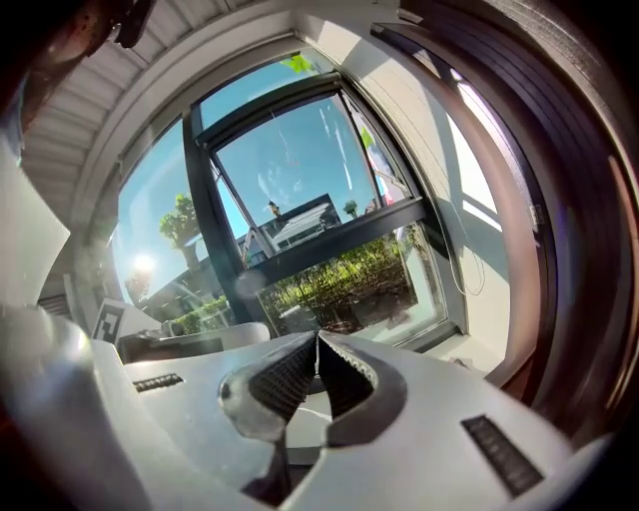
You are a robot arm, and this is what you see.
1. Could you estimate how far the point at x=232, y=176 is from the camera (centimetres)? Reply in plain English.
From where the picture was taken, the point at x=232, y=176 is about 76.0 cm away.
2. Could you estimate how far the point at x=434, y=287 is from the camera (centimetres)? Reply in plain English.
From where the picture was taken, the point at x=434, y=287 is about 72.0 cm away.
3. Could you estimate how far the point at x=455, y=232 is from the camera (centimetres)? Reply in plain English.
From where the picture was taken, the point at x=455, y=232 is about 46.1 cm away.
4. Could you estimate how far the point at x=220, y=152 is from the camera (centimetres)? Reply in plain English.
From where the picture was taken, the point at x=220, y=152 is about 70.0 cm away.
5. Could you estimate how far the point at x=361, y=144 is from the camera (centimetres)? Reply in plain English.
From where the picture was taken, the point at x=361, y=144 is about 73.5 cm away.
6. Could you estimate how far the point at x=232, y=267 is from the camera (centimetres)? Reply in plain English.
From where the picture was taken, the point at x=232, y=267 is about 61.8 cm away.
